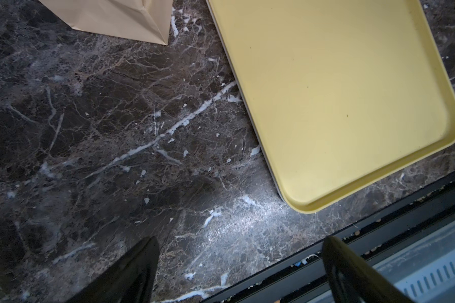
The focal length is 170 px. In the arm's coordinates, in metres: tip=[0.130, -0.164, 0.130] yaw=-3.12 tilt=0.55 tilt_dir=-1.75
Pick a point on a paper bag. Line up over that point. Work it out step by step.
Paper bag: pixel (132, 19)
Spot straight below the gripper: (228, 198)
Offset right in the picture ≈ -0.103 m
Offset up in the picture ≈ 0.183 m
Picture right, in the arm's axes = (cos(yaw), sin(yaw)) = (cos(-3.12), sin(-3.12)) = (-1.000, -0.022)
Picture up, in the arm's axes = (-sin(yaw), cos(yaw)) = (0.022, -1.000)
Move = offset right * picture right + offset up * picture up = -0.103 * (-1.000, -0.022) + 0.183 * (0.022, -1.000) = (0.107, -0.181) m
Goal = tip + move = (0.130, -0.164) + (0.107, -0.181) = (0.237, -0.345) m
Length of the move = sqrt(0.107^2 + (-0.181)^2) = 0.210 m
Already lined up (within 0.02 m)? 0.210 >= 0.02, so no
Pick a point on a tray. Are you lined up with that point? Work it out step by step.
Tray: pixel (351, 102)
Spot straight below the gripper: (228, 198)
Offset right in the picture ≈ 0.164 m
Offset up in the picture ≈ 0.116 m
Picture right, in the arm's axes = (cos(yaw), sin(yaw)) = (cos(-3.12), sin(-3.12)) = (-1.000, -0.022)
Picture up, in the arm's axes = (-sin(yaw), cos(yaw)) = (0.022, -1.000)
Move = offset right * picture right + offset up * picture up = 0.164 * (-1.000, -0.022) + 0.116 * (0.022, -1.000) = (-0.161, -0.120) m
Goal = tip + move = (0.130, -0.164) + (-0.161, -0.120) = (-0.031, -0.284) m
Length of the move = sqrt((-0.161)^2 + (-0.120)^2) = 0.201 m
Lined up (within 0.02 m)? 0.201 >= 0.02, so no
